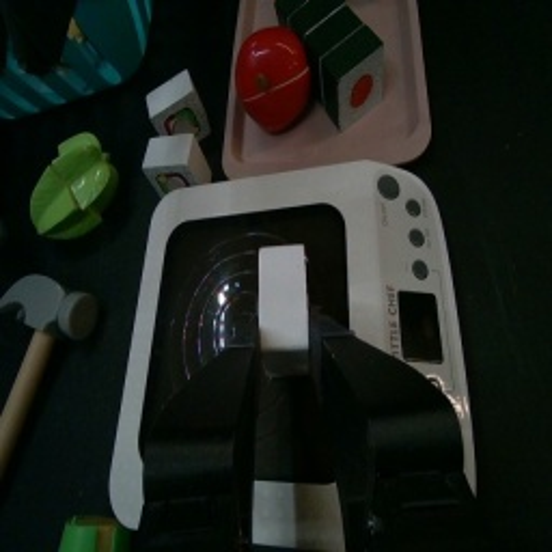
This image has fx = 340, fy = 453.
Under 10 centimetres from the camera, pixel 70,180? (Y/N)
N
